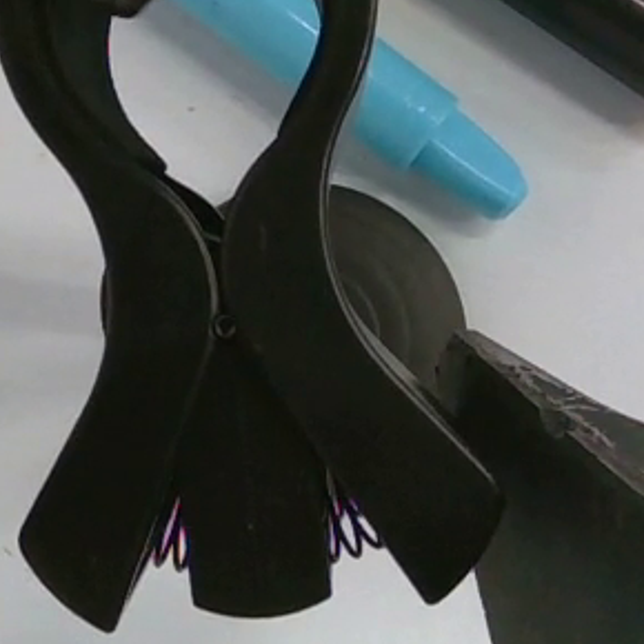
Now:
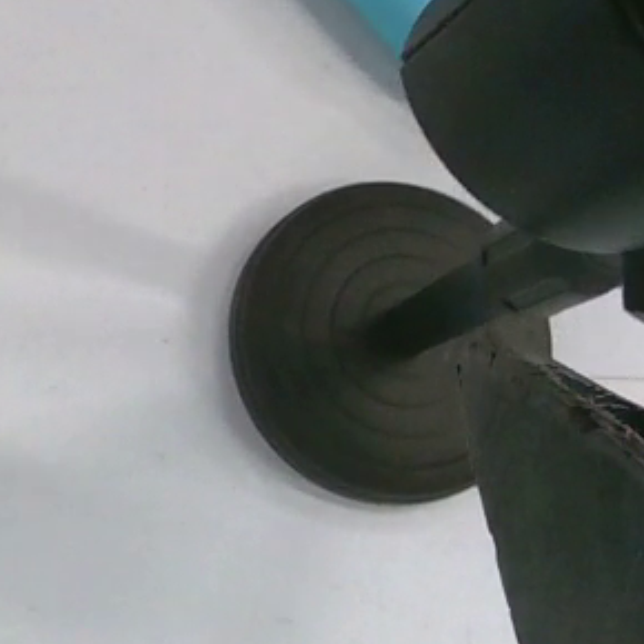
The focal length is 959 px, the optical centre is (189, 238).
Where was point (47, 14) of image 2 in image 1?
[35, 202]
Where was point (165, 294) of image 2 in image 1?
hidden
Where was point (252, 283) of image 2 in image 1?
hidden
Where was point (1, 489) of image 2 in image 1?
out of view
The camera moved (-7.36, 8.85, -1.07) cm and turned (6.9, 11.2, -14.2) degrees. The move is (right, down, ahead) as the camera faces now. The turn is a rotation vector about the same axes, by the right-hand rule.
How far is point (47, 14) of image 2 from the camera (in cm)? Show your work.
In image 1: (35, 202)
Lens distortion: small
With the camera's turn undone = (35, 202) rotated by (-6.9, -11.2, 14.2) degrees = (-165, 255)
Parallax in y = 255 - 14 = 241 px
Pixels from centre = 255 - 238 = 17 px
Depth = (focal length · move down - pixels from centre · move ahead) / parallax = (959 · 8.85 - 17 · (-1.07)) / 241 = (8487.15 - (-18.19)) / 241 = 8505.34 / 241 = 35.3 cm
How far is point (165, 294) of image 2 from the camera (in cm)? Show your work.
In image 1: hidden, so can't triangulate
Depth ≈ 32.8 cm
